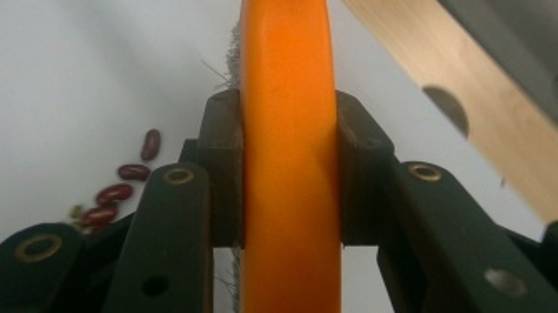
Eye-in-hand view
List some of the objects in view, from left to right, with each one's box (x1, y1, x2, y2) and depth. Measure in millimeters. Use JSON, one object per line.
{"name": "red kidney bean", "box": [82, 203, 118, 226], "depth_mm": 157}
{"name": "red kidney bean", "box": [95, 183, 133, 206], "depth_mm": 161}
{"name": "red kidney bean", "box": [117, 165, 150, 181], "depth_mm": 166}
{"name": "red kidney bean", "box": [140, 128, 162, 161], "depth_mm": 173}

